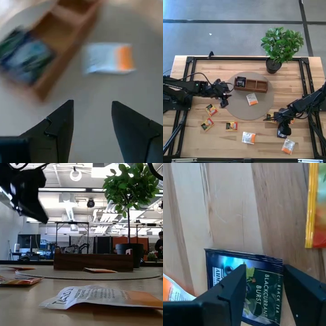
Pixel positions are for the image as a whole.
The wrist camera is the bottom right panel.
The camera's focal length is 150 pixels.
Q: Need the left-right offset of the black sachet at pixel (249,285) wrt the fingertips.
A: 14 millimeters left
